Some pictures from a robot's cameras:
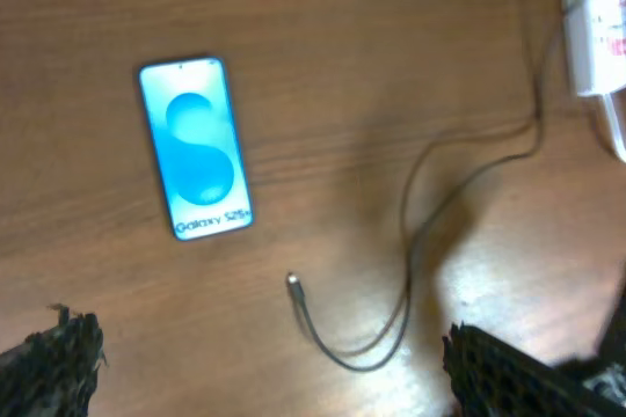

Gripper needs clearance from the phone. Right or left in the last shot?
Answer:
right
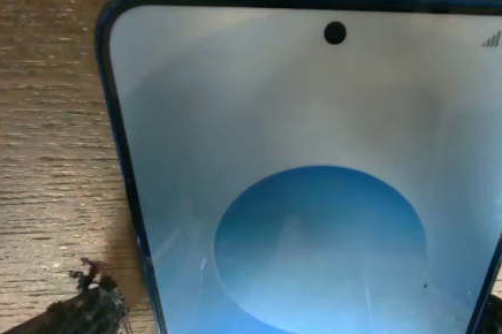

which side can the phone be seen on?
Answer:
right
